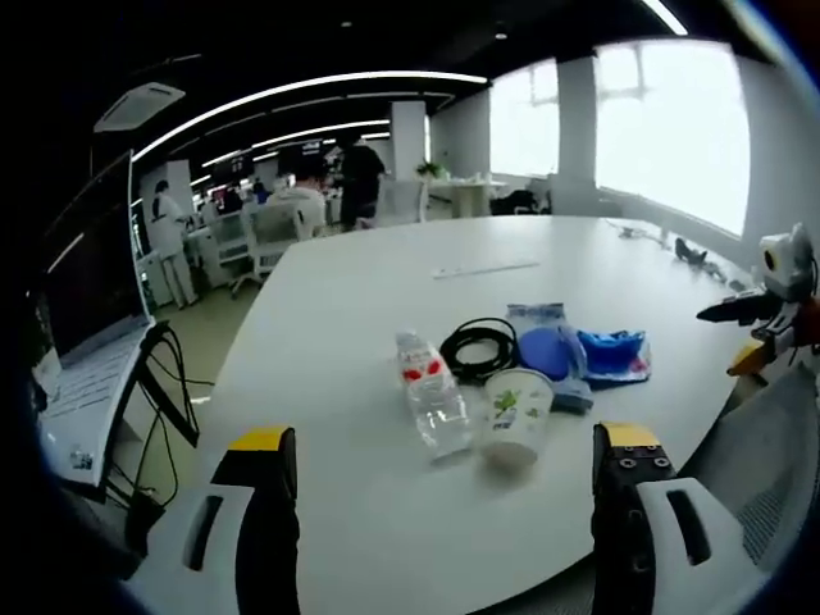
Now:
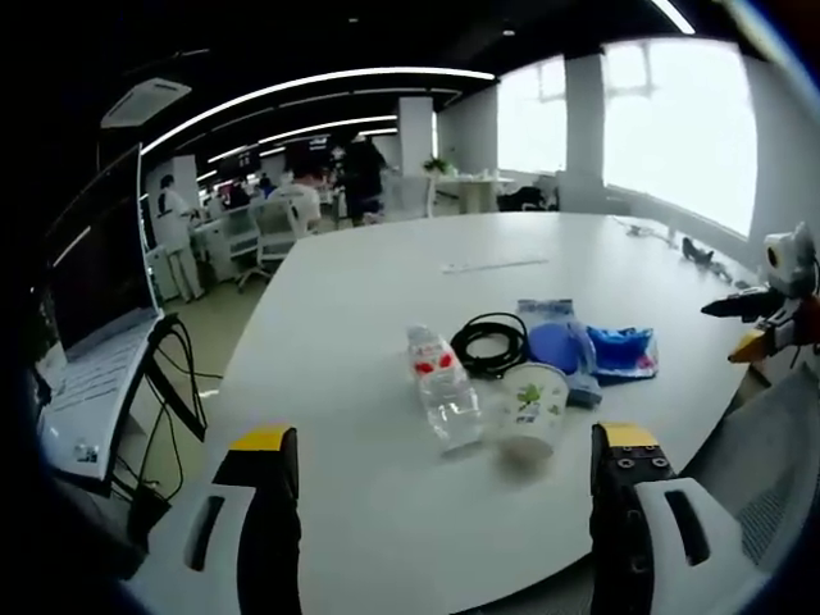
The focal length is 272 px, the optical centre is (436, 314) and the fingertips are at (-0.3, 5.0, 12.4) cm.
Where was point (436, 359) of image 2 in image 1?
[424, 366]
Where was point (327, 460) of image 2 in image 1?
[319, 465]
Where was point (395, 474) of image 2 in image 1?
[384, 481]
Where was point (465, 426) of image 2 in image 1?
[453, 433]
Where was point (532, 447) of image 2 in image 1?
[515, 453]
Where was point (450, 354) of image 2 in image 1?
[438, 360]
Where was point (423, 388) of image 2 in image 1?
[411, 395]
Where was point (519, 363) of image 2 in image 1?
[508, 368]
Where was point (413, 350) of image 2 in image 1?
[402, 357]
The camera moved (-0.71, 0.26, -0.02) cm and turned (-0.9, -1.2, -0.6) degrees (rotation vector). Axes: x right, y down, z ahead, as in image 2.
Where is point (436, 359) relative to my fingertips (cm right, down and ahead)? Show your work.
Match in image 1: (424, 366)
Lens distortion: small
Corrected for the turn = (424, 366) rotated by (0.9, 1.2, 0.6) degrees = (429, 361)
Disparity in x = 429 − 436 = -7 px, too small to triangulate
Depth ≈ 28.9 cm
Right of the camera ≈ -0.1 cm
Down from the camera ≈ 4.9 cm
From the fingertips = (right, down, depth) − fingertips = (-0.1, 4.9, 28.9) − (-0.3, 5.0, 12.4) = (0.2, -0.1, 16.5) cm
Is that point where the fingertips would close? no
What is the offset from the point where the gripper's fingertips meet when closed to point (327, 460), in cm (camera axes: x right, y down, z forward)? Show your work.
Match in image 1: (319, 465)
Lens distortion: too large to triangulate
Depth ≈ 23.6 cm
Right of the camera ≈ -11.4 cm
Down from the camera ≈ 15.2 cm
From the fingertips = (right, down, depth) − fingertips = (-11.4, 15.2, 23.6) − (-0.3, 5.0, 12.4) = (-11.1, 10.2, 11.2) cm
Is that point where the fingertips would close? no
